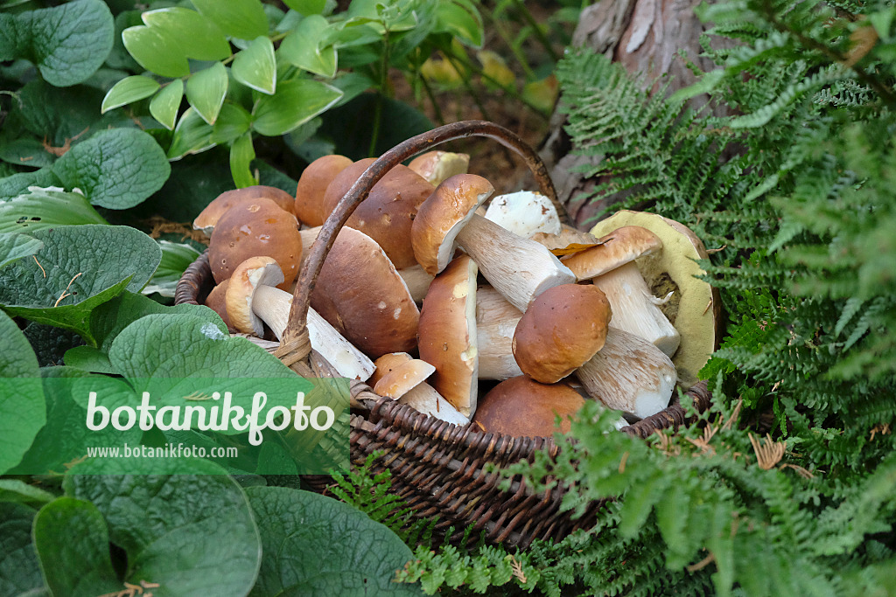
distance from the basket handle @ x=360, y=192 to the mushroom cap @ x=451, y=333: 0.13 m
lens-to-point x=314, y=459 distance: 0.50 m
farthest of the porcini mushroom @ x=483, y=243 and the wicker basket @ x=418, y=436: the porcini mushroom
